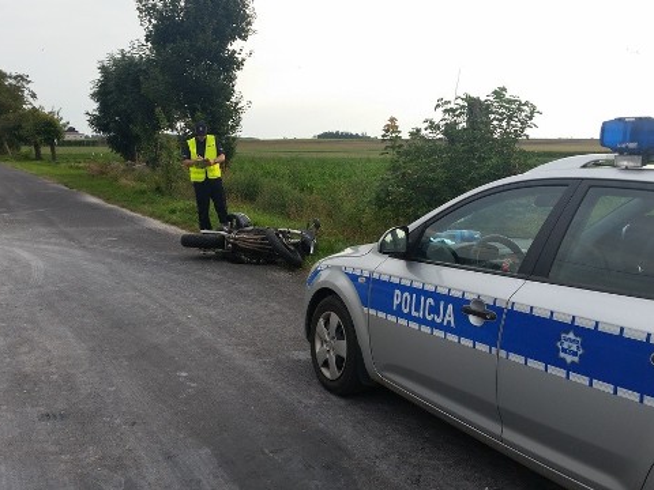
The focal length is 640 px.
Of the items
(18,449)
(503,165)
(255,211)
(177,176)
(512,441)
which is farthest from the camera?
(177,176)

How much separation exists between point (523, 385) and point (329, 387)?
1.82 meters

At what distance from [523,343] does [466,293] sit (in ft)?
1.46

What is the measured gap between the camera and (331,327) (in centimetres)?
434

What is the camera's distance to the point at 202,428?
381cm

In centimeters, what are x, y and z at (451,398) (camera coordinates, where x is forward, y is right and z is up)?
(327, 64, -78)

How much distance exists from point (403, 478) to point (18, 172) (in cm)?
4093

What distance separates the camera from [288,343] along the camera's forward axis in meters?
5.43

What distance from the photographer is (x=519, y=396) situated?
2819 mm

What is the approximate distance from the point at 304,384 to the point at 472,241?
1.75 meters

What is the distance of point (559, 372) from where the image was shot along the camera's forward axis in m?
2.61

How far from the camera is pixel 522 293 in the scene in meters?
2.86

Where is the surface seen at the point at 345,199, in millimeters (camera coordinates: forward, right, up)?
(12245, 352, 869)

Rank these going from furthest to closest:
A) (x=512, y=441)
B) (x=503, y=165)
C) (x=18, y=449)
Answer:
(x=503, y=165) → (x=18, y=449) → (x=512, y=441)

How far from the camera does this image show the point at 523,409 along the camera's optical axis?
280 cm

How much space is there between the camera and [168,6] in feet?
69.5

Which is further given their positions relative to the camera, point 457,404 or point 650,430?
point 457,404

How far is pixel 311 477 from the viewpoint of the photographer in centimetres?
325

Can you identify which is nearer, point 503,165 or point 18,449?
point 18,449

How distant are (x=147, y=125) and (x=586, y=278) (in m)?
23.1

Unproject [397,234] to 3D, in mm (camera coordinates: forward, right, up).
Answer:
(3806, 416, 61)

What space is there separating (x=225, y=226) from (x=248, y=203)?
24.2ft

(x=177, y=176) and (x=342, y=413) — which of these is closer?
(x=342, y=413)
